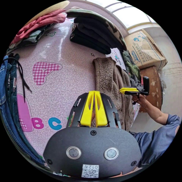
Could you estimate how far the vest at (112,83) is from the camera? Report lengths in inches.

About 11.1 inches from the camera.

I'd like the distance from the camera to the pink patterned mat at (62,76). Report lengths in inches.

It's about 7.2 inches away.

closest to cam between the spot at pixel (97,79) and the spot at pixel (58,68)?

It looks like the spot at pixel (58,68) is nearer.

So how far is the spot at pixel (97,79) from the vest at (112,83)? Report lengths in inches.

It's about 3.7 inches.

